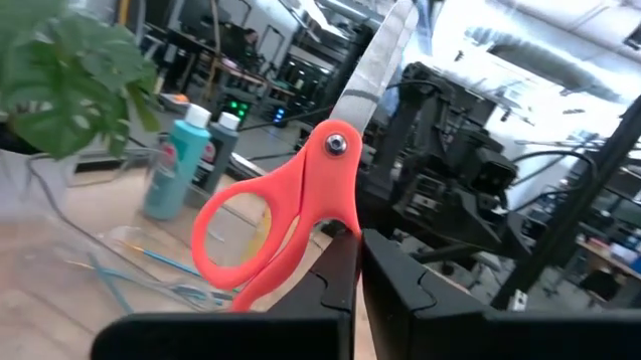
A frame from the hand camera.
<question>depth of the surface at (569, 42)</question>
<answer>4.0 m</answer>
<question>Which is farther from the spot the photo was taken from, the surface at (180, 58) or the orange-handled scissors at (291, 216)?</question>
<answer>The surface at (180, 58)</answer>
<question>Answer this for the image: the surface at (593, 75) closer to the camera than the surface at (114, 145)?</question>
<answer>No</answer>
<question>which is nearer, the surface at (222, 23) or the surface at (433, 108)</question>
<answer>The surface at (433, 108)</answer>
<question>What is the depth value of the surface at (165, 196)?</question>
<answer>0.4 m</answer>
